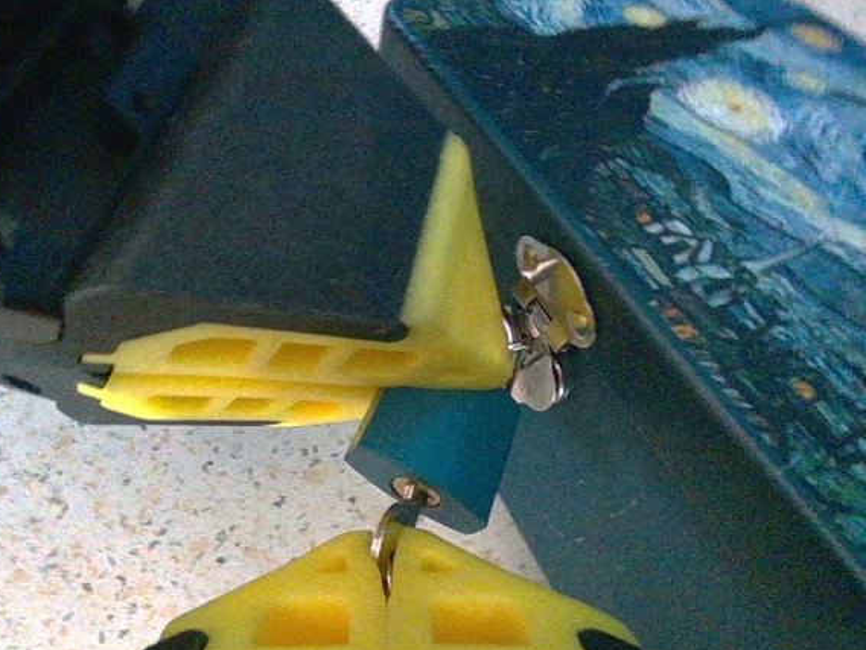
Suppose an object were set at the exact midpoint of the key located at (382,539) and the silvery hasp. Would it show up right of the key located at (382,539) in the image?
=> Yes.
From the viewpoint of someone standing in front of the camera but facing toward the lens, on which side, right or left, does the key located at (382,539) sit relative to the silvery hasp?
=> Right.
Suppose the gripper picks items starting from the bottom of the frame and working up. Which of the padlock or the key located at (382,539) does it pick second?
=> The padlock.
